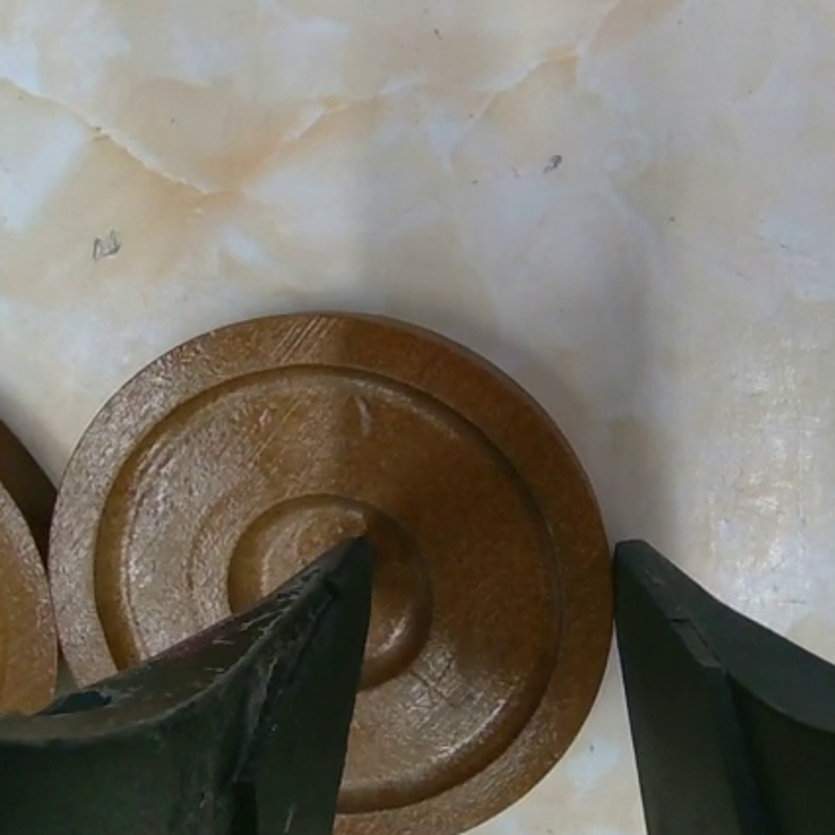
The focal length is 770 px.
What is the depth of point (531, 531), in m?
0.144
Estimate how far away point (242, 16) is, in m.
0.136
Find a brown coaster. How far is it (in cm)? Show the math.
Pixel: (279, 439)
Endpoints: (107, 405), (582, 720)
Span in the image = √((582 - 107)² + (720 - 405)²) = 570 px
True span ≈ 10.8 cm
Depth = focal length × true span / span in the image = 770 × 10.8 / 570 = 14.6 cm
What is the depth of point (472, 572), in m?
0.146
